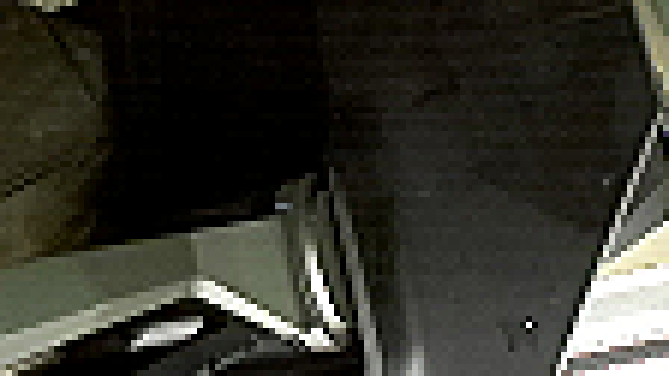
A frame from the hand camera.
Is it the surface at (462,355) or the surface at (283,313) that's closer to the camera? the surface at (283,313)
Is the surface at (415,140) less than 60 cm out from the lens? Yes or no? yes
i need the depth for the surface at (528,110)
[cm] about 38 cm
The surface at (2,211) is how far from the camera? [cm] about 31 cm
I'd like the distance from the camera to the surface at (194,271). [cm] about 26 cm
How far does the surface at (606,205) lie from the point of view of this shot? [cm] about 36 cm
